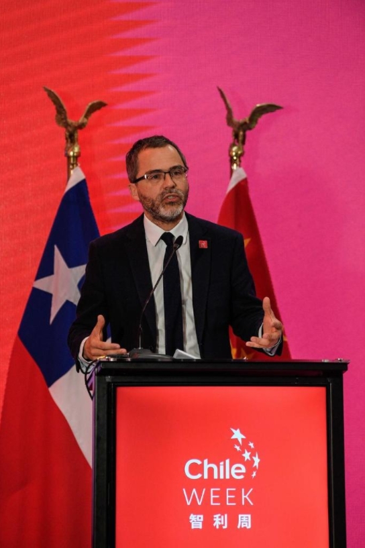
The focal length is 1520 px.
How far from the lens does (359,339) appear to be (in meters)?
7.56

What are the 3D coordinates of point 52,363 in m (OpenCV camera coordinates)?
(-0.57, 0.39, 6.69)

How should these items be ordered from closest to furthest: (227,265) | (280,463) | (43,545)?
(280,463) < (227,265) < (43,545)

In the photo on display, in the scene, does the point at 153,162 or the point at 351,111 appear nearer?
the point at 153,162

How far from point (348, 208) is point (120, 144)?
1205mm

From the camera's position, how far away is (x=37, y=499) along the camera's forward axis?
6527mm

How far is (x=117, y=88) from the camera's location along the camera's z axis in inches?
300

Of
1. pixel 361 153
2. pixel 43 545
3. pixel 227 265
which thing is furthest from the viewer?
pixel 361 153

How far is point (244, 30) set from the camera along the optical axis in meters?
7.82

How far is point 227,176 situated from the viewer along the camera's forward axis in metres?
7.68

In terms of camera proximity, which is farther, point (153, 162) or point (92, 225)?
point (92, 225)

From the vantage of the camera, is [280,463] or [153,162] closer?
[280,463]

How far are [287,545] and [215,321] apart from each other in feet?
5.31

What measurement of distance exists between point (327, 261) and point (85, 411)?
5.40ft

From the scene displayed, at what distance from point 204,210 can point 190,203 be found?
0.08 meters

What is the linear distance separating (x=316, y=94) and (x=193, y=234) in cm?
298

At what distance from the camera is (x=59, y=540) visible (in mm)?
6641

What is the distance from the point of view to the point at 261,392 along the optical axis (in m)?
3.30

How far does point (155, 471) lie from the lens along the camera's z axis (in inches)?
125

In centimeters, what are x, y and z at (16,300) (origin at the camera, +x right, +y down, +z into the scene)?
(-80, 13, 731)

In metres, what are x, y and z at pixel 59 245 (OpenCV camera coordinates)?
(-0.56, -0.13, 6.91)

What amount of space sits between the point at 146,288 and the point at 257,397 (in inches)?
60.1

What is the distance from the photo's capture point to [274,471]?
10.6ft
